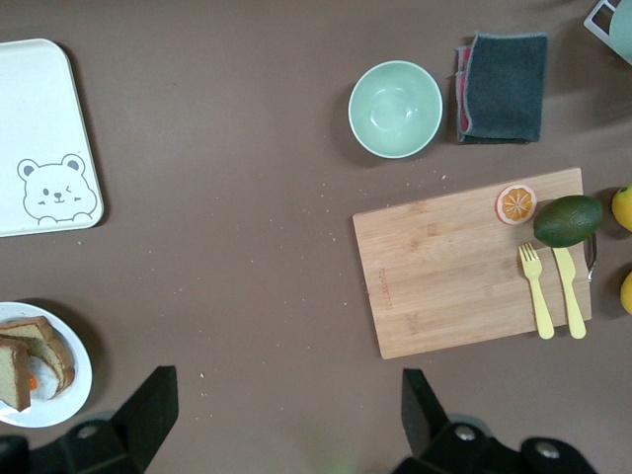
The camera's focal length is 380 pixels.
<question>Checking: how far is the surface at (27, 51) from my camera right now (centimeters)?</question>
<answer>53.3 centimeters from the camera.</answer>
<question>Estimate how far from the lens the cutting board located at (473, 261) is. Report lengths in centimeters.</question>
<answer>The camera is 56.8 centimeters from the cutting board located at (473, 261).</answer>
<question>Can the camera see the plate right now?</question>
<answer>yes</answer>
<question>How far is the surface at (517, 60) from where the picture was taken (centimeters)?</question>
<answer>It's 50.5 centimeters away.</answer>
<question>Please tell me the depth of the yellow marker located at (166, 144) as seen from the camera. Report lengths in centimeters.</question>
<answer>I can't find the yellow marker in this picture.</answer>
